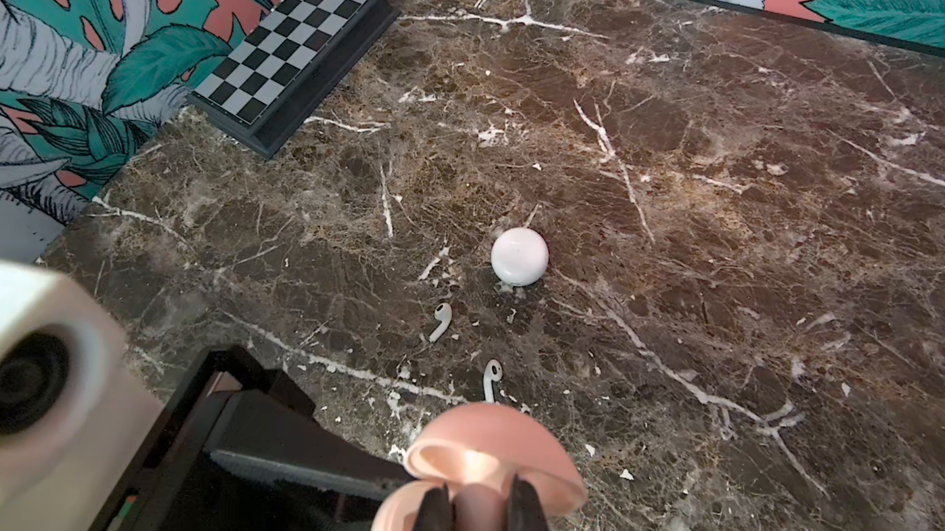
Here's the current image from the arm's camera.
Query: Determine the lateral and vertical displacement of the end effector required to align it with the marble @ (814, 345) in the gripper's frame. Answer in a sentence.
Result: The in-plane displacement from the gripper axis to the marble @ (814, 345) amounts to 25.6 centimeters to the right and 12.3 centimeters down.
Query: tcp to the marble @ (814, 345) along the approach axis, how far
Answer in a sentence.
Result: Measured along the approach axis, the fingertips are short of the marble @ (814, 345) by 20.6 centimeters.
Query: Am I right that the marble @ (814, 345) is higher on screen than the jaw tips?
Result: Yes.
